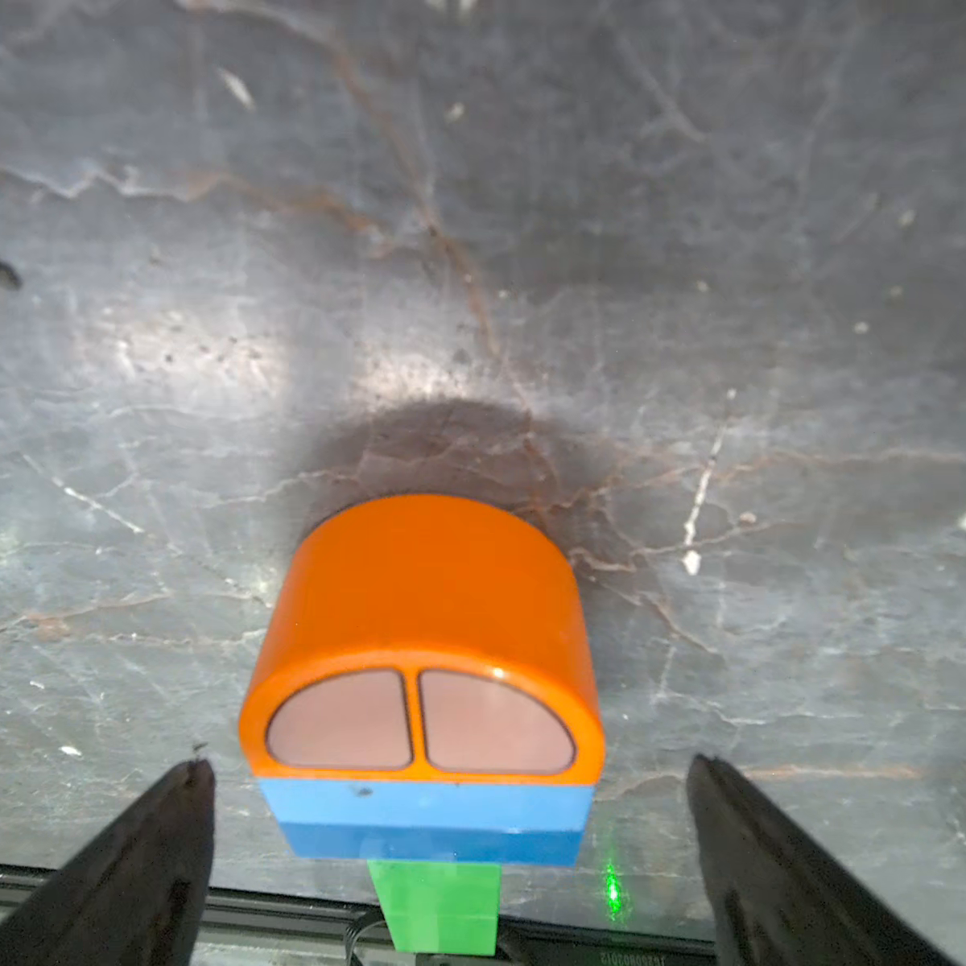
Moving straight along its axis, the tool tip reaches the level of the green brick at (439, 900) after 1.7 cm.
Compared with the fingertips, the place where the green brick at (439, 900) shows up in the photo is lower.
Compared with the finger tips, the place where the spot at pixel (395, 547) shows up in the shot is higher.
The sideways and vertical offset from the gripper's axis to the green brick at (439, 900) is 0.4 cm to the left and 6.5 cm down.
